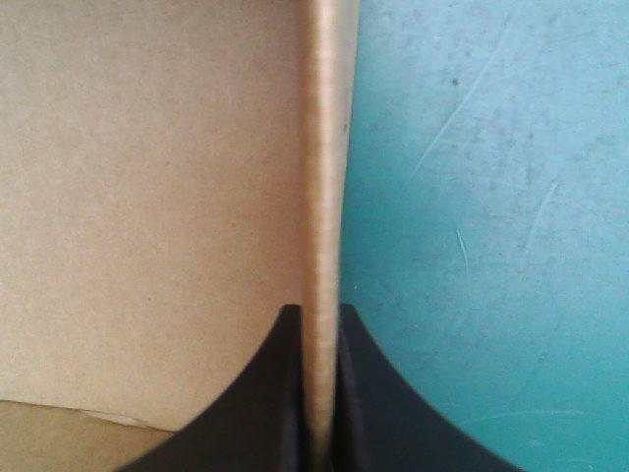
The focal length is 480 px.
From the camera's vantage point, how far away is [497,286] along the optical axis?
0.576 feet

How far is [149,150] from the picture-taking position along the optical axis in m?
0.172

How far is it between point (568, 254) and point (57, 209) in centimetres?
18.5

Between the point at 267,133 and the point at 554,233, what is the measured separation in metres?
0.105

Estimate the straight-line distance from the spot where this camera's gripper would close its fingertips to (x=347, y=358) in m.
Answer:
0.031

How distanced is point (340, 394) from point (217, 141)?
0.106m

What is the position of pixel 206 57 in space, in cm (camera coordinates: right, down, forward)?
(-3.5, -5.2, 16.2)

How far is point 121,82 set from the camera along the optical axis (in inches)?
6.60

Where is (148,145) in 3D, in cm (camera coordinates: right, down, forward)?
(-5.8, -2.4, 17.2)

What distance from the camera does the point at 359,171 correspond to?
6.72 inches

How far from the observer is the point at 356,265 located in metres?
0.179

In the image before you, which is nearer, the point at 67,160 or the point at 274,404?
the point at 274,404

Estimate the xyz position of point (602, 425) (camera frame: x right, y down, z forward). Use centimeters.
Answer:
(10.9, 8.0, 18.4)

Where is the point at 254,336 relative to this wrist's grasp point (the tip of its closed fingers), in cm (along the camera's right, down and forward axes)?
(-2.4, 1.5, 6.2)

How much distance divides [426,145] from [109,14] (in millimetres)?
114

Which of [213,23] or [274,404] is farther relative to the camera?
[213,23]

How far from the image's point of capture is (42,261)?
0.187 m

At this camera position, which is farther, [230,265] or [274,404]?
[230,265]

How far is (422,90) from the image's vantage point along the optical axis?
0.162 meters

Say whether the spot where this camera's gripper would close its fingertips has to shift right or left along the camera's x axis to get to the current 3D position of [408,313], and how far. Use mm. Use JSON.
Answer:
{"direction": "right", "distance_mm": 34}

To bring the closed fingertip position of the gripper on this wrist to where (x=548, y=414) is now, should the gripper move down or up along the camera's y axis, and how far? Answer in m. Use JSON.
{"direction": "down", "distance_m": 0.044}

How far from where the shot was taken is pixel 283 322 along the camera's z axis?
108mm

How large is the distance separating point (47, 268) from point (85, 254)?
17 millimetres

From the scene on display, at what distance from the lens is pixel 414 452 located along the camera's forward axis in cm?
6.4
